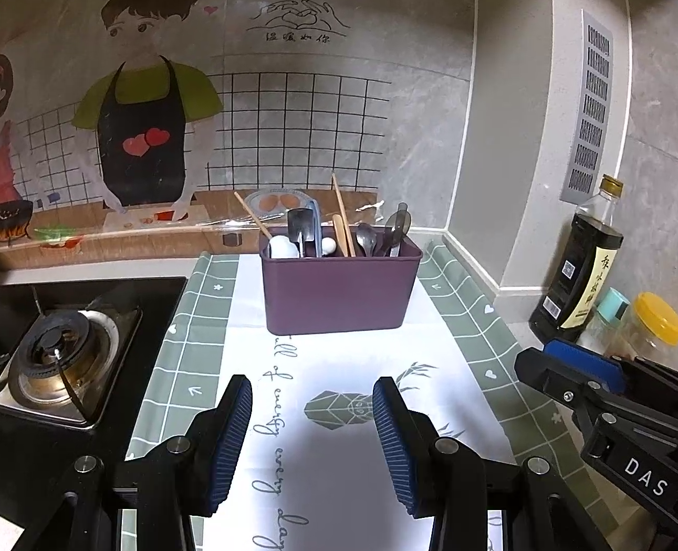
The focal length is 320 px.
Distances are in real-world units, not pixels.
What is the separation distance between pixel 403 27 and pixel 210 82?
12.23 inches

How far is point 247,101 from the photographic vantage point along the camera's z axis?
1.400ft

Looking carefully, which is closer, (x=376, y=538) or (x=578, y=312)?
(x=376, y=538)

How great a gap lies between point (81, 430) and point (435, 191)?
629mm

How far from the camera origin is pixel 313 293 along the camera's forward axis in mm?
366

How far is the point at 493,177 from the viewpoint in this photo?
44.3cm

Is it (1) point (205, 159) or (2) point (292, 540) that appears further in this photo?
(1) point (205, 159)

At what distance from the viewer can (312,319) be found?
1.267 ft

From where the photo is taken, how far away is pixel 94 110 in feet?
1.201

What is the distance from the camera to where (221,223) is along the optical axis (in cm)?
52.1

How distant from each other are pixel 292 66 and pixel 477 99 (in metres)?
0.302

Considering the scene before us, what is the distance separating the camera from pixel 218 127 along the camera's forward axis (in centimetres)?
43.9

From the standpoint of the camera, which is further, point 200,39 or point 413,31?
point 413,31

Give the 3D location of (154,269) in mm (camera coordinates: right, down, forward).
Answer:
(-312, -14, 485)

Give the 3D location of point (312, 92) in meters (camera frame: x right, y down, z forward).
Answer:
(-0.034, -0.281, 0.437)

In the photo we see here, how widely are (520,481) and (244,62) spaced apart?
0.530 m

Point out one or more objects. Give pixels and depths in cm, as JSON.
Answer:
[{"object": "black spatula", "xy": [299, 223], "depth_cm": 38.7}]

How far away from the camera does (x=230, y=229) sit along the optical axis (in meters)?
0.521
